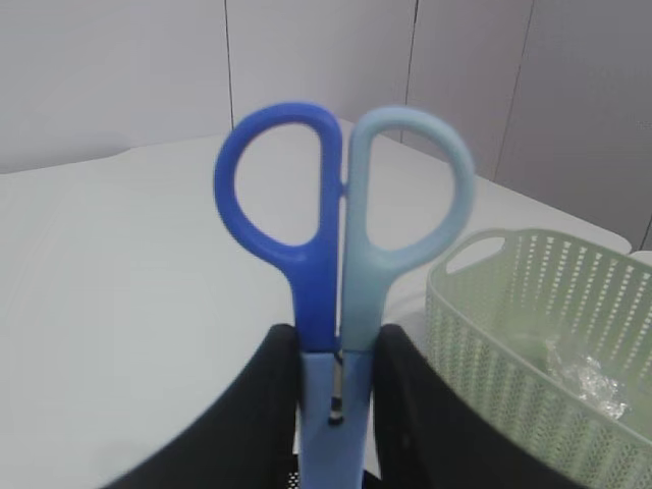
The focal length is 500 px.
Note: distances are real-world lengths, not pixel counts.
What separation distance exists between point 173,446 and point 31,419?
332 millimetres

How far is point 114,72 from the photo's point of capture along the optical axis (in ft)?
2.484

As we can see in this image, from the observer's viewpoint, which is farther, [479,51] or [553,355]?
[479,51]

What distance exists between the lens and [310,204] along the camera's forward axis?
639 mm

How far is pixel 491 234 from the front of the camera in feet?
1.272

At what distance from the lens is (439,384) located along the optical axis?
90 millimetres

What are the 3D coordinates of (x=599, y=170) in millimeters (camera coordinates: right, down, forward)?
(616, -129, 1142)

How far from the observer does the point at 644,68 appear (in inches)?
40.04

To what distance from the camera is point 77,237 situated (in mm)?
552

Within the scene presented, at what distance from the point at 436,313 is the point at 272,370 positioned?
0.241 m

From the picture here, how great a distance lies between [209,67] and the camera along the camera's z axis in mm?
830

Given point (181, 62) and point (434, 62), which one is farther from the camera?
point (434, 62)

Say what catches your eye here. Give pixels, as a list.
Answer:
- scissors [341,235]

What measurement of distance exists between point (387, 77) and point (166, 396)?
842 mm

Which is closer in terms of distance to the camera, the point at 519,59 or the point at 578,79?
the point at 578,79

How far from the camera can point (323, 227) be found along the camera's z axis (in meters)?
0.102

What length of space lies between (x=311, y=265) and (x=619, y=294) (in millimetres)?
352

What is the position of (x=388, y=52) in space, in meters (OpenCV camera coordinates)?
(0.125, -0.354, 1.016)
